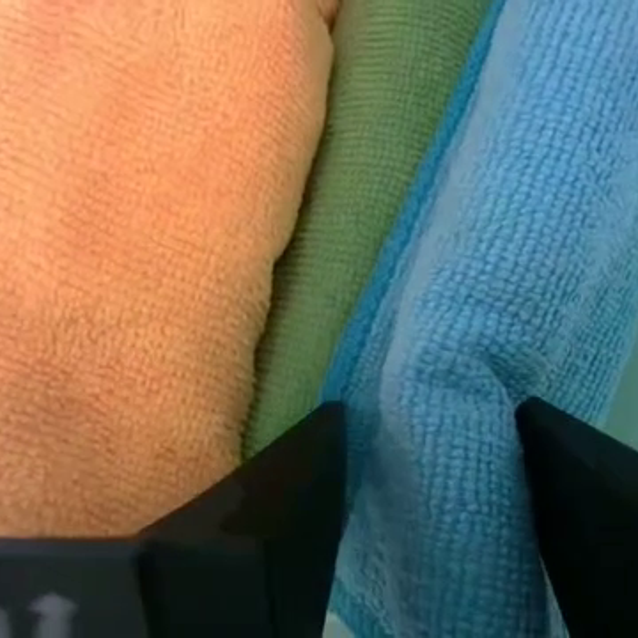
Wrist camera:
Prompt: The blue towel at [513, 266] is on the left or the right of the end effector?
Response: Right.

Prompt: Relative to the claw's center line in the wrist camera, how far up or down is the blue towel at [513, 266]?
Response: Up by 3.1 centimeters.

